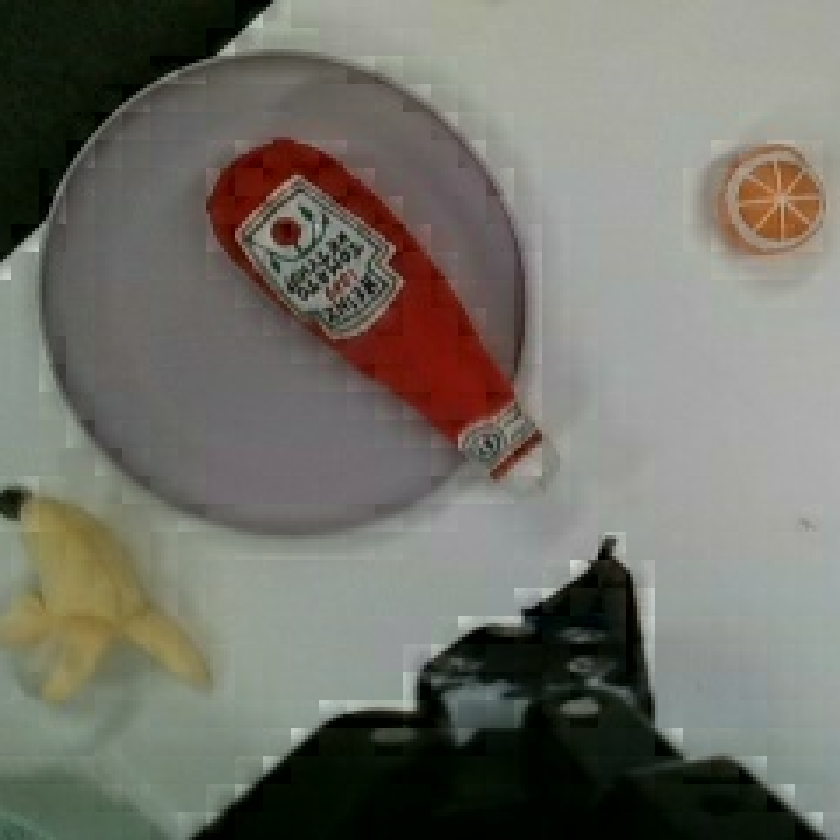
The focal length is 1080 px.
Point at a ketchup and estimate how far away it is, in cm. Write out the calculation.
Location: (365, 299)
Edge pixels: (235, 160), (537, 462)
Span in the image = √((537 - 235)² + (462 - 160)²) = 427 px
Real span ≈ 20.5 cm
Depth = focal length × real span / span in the image = 1080 × 20.5 / 427 = 51.9 cm
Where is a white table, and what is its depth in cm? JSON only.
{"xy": [726, 404], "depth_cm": 55.6}
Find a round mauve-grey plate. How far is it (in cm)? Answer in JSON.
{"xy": [145, 421], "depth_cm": 54.2}
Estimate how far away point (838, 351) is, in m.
0.556
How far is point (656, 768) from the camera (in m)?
0.092
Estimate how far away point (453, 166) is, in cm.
54.3
